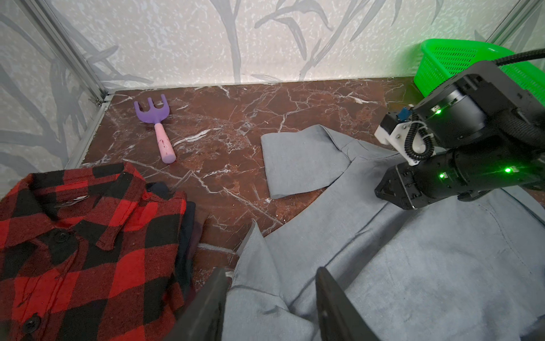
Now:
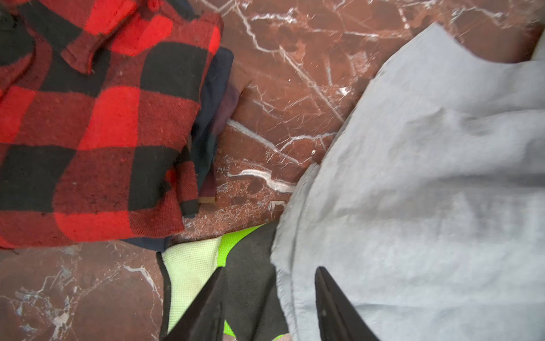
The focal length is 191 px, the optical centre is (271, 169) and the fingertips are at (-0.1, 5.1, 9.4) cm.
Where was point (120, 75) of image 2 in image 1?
[133, 244]
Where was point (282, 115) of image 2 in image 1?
[233, 228]
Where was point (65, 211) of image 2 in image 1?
[105, 339]
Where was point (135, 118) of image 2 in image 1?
[143, 266]
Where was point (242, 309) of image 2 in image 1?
out of view
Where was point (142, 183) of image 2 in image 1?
[150, 304]
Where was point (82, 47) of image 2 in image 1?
[108, 236]
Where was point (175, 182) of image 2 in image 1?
[168, 299]
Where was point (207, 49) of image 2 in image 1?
[179, 212]
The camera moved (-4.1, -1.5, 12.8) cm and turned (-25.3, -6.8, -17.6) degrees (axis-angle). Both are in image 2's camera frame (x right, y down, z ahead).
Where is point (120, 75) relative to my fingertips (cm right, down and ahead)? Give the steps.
Match in image 1: (133, 244)
Lens distortion: small
Without the rotation = (133, 244) rotated by (25.3, 6.8, 17.6) degrees = (165, 118)
Parallax in x = 165 − 120 = 45 px
Pixels from centre = 165 − 271 = -106 px
Depth = (focal length × move right − pixels from centre × move ahead) / parallax = (191 × (-4.1) − (-106) × 12.8) / 45 = (-783.1 − (-1356.8)) / 45 = 573.7 / 45 = 12.7 cm
Right of the camera ≈ -10.0 cm
Down from the camera ≈ -5.9 cm
Offset = (right, down, depth) − fingertips = (-10.0, -5.9, 12.7) − (-0.1, 5.1, 9.4) = (-9.9, -11.0, 3.3) cm
Between the fingers? no
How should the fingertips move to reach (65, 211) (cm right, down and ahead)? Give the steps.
Match in image 1: (105, 339)
Lens distortion: small
Without the rotation = (105, 339) rotated by (25.3, 6.8, 17.6) degrees = (144, 181)
Parallax in x = 144 − 65 = 79 px
Pixels from centre = 144 − 271 = -127 px
Depth = (focal length × move right − pixels from centre × move ahead) / parallax = (191 × (-4.1) − (-127) × 12.8) / 79 = (-783.1 − (-1625.6)) / 79 = 842.5 / 79 = 10.7 cm
Right of the camera ≈ -11.6 cm
Down from the camera ≈ 2.2 cm
Offset = (right, down, depth) − fingertips = (-11.6, 2.2, 10.7) − (-0.1, 5.1, 9.4) = (-11.5, -2.9, 1.3) cm
Between the fingers? no
